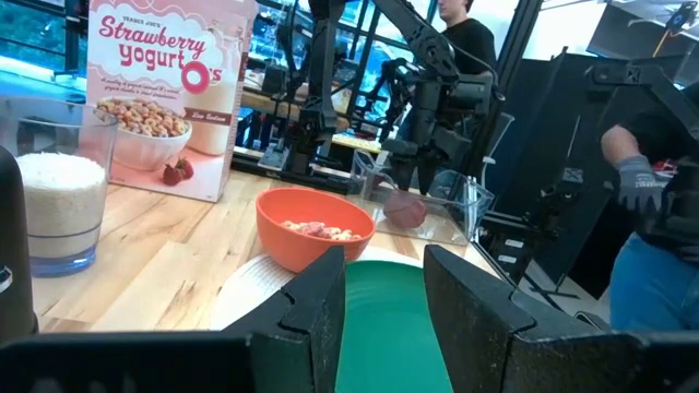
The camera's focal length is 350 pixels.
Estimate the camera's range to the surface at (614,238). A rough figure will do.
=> 2.95 metres.
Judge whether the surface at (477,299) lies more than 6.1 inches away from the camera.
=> No.
